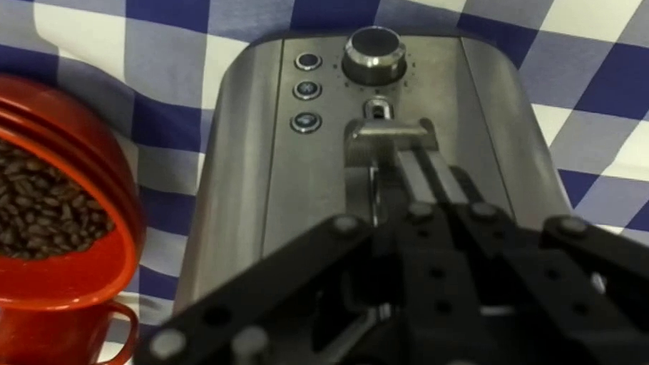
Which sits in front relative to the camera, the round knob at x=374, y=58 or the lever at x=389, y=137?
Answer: the lever
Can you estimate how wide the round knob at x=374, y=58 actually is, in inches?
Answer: approximately 1.0 inches
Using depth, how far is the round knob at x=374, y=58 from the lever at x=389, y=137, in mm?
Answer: approximately 44 millimeters
